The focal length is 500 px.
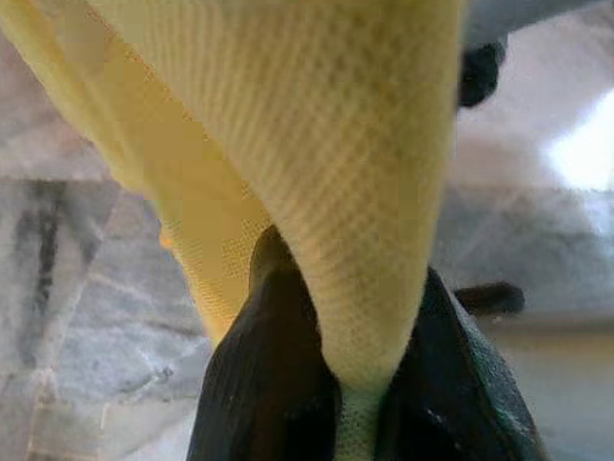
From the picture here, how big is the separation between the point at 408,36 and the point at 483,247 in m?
0.762

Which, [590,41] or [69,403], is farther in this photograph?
[590,41]

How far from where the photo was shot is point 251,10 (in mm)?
60

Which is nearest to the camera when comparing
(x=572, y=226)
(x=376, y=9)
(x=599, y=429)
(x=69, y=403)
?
(x=376, y=9)

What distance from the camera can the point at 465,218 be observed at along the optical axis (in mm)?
769

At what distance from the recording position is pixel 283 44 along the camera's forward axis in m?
0.061

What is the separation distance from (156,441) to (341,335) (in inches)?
28.12

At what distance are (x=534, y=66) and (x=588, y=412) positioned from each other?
0.717 meters

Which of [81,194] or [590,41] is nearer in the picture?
[81,194]

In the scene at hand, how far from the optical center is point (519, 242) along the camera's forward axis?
783mm

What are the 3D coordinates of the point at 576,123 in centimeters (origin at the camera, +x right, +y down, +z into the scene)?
(45.2, -18.0, 82.2)

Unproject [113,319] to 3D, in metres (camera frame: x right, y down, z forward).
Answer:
(-0.269, 0.123, 0.685)

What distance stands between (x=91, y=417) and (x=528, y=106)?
814mm

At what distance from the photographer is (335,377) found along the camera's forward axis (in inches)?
2.39

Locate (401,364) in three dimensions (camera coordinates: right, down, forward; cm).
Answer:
(1.2, 1.6, 6.1)

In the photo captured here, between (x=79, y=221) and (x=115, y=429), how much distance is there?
0.291 m

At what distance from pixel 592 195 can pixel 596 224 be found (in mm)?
49

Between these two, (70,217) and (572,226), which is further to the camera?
(572,226)

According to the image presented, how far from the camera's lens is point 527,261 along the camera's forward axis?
0.784 meters

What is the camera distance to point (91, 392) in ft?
2.212

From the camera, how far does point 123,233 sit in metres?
0.695

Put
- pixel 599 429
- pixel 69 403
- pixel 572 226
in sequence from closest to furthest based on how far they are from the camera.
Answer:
1. pixel 599 429
2. pixel 69 403
3. pixel 572 226

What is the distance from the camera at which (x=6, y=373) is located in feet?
2.170
